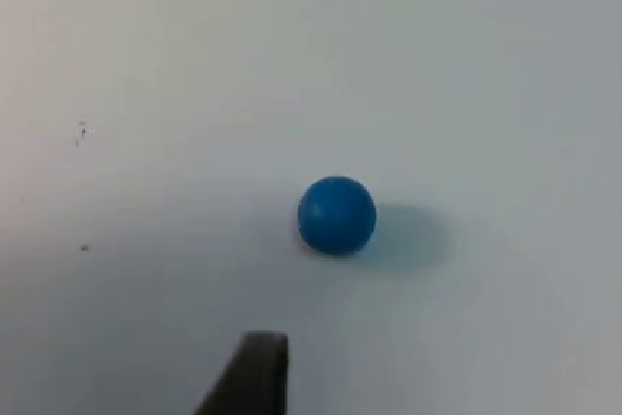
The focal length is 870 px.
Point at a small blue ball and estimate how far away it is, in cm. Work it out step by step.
Location: (337, 213)
Opposite edges: (297, 216), (376, 216)
Apparent size = 376 - 297 = 79 px
True size: about 4.0 cm
Depth = focal length * true size / apparent size = 870 * 4.0 / 79 = 44.1 cm
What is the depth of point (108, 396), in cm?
42.9
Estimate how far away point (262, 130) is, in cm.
50.6
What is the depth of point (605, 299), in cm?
45.9
